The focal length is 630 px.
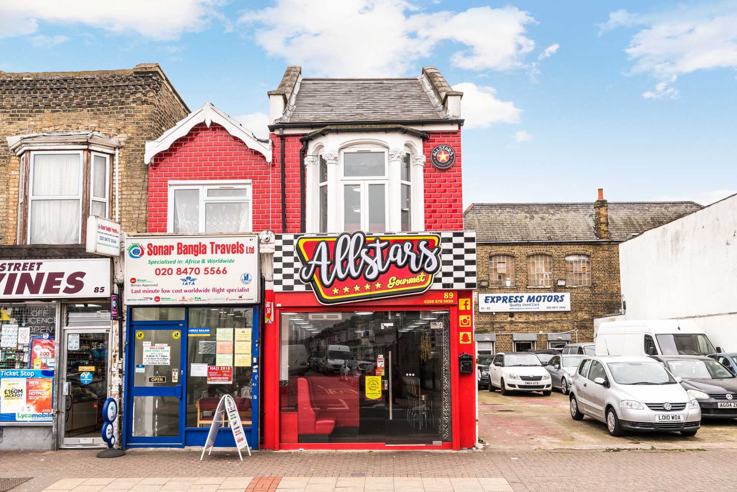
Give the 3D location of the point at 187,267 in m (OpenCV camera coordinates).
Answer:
(-3.36, 0.40, 11.59)

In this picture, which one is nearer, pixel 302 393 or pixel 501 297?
pixel 302 393

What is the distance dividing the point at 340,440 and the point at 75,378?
5.19m

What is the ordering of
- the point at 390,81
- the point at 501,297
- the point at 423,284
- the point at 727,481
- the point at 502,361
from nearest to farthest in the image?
the point at 727,481
the point at 423,284
the point at 390,81
the point at 502,361
the point at 501,297

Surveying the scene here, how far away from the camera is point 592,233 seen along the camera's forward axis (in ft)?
107

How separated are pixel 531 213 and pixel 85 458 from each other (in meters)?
27.1

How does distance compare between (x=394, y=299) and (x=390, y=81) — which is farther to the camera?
(x=390, y=81)

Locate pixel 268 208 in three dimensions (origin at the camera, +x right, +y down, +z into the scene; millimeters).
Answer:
(-1928, -725, 12109)

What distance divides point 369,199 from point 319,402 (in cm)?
388

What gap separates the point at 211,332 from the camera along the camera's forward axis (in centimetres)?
1170

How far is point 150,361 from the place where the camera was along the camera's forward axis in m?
11.7

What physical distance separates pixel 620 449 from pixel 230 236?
324 inches

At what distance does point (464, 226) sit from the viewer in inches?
1342

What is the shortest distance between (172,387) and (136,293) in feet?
6.15

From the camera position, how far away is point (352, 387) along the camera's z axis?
37.8 feet

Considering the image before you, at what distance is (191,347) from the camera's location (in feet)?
38.4

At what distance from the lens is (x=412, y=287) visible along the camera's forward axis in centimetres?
1122

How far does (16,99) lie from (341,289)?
7.76 metres

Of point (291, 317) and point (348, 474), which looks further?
point (291, 317)

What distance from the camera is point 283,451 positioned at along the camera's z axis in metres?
11.3

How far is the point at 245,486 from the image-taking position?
898cm

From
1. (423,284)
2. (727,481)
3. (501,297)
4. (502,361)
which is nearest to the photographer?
(727,481)

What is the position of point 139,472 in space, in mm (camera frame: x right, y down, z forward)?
(-3609, 3567, 9859)
